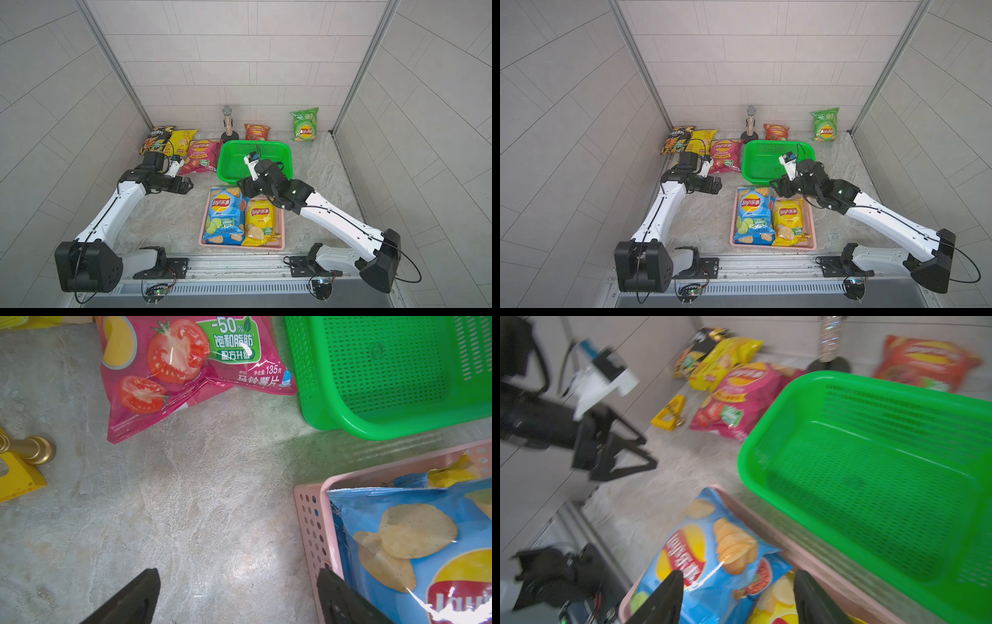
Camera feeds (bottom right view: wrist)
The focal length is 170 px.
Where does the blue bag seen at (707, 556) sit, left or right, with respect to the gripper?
Should be left.
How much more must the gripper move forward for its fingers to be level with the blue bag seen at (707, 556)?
I'd say 8.4 centimetres.
